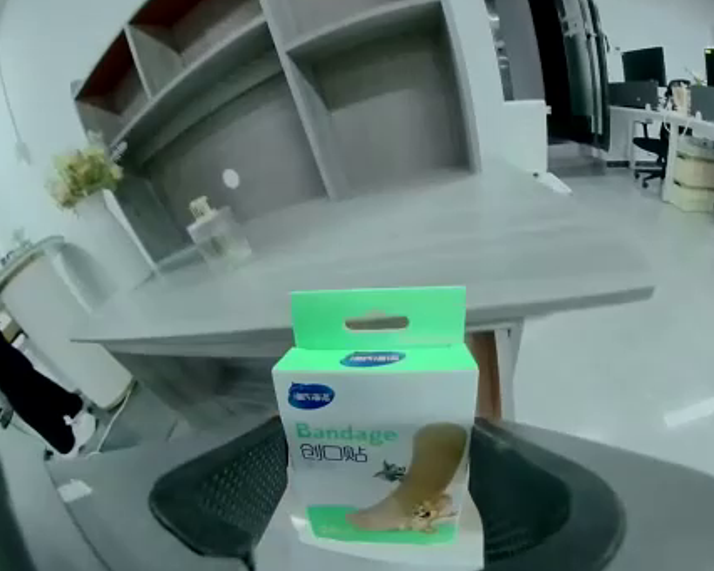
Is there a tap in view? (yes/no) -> no
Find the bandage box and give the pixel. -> (379, 436)
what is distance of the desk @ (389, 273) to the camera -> approximately 189mm
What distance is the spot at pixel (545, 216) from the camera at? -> approximately 190mm
